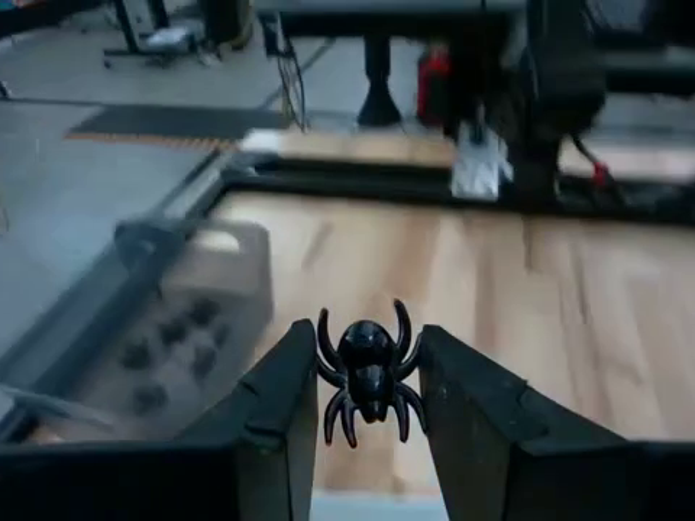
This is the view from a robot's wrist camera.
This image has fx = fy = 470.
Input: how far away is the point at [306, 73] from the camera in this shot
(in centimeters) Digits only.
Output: 349.2
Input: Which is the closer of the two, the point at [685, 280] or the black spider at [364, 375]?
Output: black spider at [364, 375]
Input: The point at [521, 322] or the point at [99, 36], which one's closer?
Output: point at [521, 322]
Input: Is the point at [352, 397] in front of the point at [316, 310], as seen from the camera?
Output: Yep
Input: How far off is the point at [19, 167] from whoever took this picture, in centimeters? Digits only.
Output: 264.5
